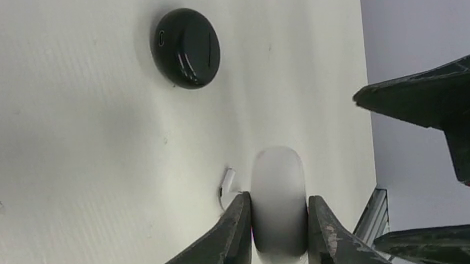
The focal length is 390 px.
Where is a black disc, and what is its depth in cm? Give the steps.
Location: (185, 46)
Edge pixels: (186, 9), (186, 87)
Size in the image = 87 - 9 = 78 px
Physical size ≈ 4.7 cm
Distance from the camera = focal length × physical size / size in the image = 390 × 4.7 / 78 = 23.5 cm
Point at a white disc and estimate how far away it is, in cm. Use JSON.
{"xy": [278, 195], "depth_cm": 13.7}
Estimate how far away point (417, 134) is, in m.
0.772
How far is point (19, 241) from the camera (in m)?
0.162
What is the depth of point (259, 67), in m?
0.348
